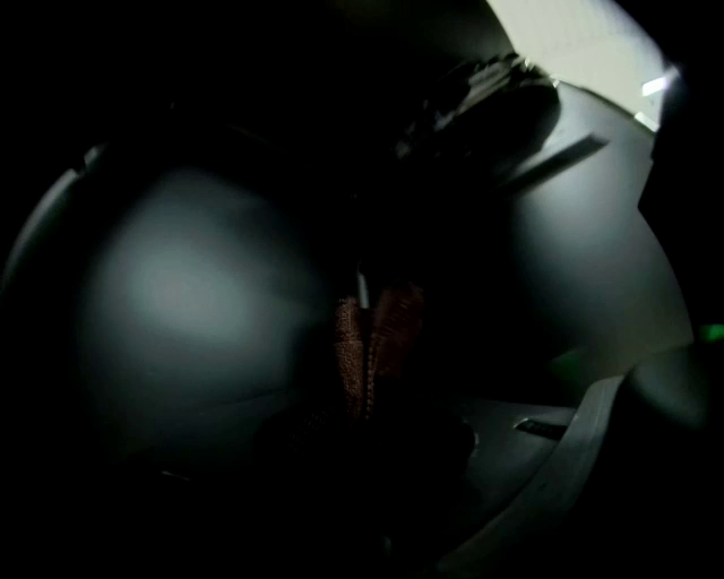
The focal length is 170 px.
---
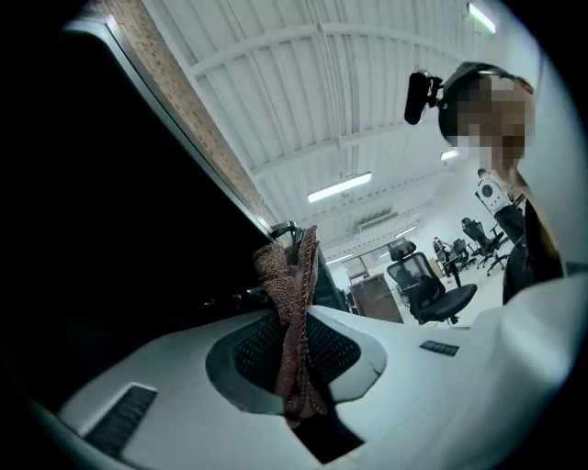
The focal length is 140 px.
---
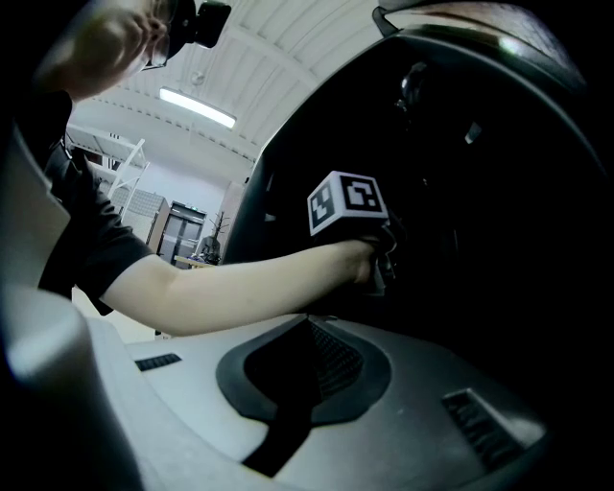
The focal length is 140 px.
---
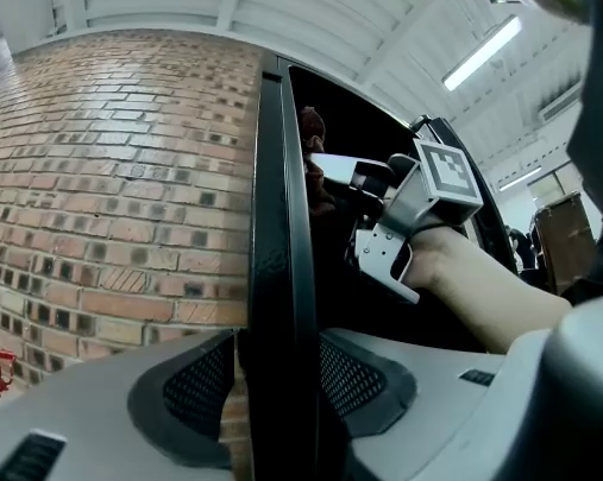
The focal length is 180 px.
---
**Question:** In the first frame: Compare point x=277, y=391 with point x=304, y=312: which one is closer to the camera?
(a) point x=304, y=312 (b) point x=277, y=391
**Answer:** (b) point x=277, y=391

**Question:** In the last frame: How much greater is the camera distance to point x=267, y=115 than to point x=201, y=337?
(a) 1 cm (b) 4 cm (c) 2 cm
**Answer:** (b) 4 cm

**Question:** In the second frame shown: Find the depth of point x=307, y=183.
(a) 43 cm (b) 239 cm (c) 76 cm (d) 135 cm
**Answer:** (b) 239 cm

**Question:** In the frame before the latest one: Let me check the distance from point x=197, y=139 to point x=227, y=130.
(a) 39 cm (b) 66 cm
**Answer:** (b) 66 cm

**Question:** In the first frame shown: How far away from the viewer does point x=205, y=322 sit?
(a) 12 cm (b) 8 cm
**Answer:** (b) 8 cm

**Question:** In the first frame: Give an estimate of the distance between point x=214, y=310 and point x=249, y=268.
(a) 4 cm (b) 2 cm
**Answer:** (a) 4 cm

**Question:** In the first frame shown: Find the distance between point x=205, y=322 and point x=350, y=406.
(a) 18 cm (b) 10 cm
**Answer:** (b) 10 cm

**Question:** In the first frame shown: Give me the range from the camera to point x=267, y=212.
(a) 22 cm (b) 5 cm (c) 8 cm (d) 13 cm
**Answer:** (d) 13 cm

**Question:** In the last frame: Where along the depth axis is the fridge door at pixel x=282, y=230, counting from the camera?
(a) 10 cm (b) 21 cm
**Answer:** (a) 10 cm

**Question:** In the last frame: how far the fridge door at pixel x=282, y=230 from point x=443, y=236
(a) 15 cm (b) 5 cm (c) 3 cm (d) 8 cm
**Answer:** (a) 15 cm

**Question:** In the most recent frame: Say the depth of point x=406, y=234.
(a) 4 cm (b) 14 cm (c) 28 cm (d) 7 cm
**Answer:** (b) 14 cm

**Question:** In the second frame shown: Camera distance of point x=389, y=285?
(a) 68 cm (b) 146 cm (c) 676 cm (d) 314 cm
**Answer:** (b) 146 cm

